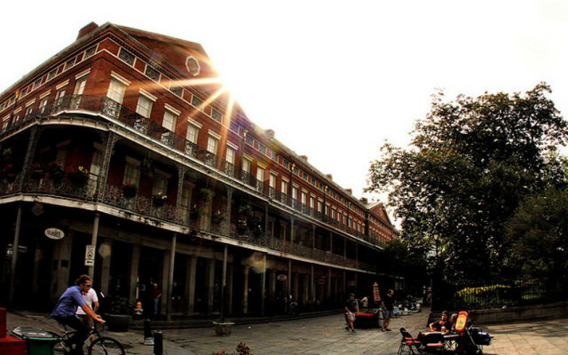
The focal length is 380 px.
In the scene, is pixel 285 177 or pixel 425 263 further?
pixel 425 263

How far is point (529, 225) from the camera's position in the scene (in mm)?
14922

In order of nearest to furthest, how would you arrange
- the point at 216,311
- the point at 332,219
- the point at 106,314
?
1. the point at 106,314
2. the point at 216,311
3. the point at 332,219

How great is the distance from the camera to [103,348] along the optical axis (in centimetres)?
673

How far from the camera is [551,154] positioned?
23609 mm

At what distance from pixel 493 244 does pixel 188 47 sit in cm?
2076

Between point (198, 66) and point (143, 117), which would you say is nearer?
point (143, 117)

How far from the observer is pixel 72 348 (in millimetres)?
6453

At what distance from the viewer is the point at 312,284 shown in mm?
27688

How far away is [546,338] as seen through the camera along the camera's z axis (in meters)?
10.2

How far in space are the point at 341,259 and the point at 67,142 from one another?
2488cm

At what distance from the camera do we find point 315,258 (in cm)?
2880

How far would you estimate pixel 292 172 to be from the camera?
30547 mm

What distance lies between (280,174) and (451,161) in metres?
12.3

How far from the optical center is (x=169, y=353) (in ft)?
30.8

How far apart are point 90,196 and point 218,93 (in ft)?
36.9

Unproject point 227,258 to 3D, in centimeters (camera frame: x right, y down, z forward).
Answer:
(-330, 474, 2231)

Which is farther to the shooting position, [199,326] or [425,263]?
[425,263]

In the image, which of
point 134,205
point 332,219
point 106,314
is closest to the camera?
point 106,314

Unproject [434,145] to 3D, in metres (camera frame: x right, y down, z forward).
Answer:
(9.51, -1.99, 24.05)

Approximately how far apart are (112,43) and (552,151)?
82.3ft

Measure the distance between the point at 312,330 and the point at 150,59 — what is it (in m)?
14.4

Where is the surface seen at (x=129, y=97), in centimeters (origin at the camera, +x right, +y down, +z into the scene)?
(-678, -351, 1666)
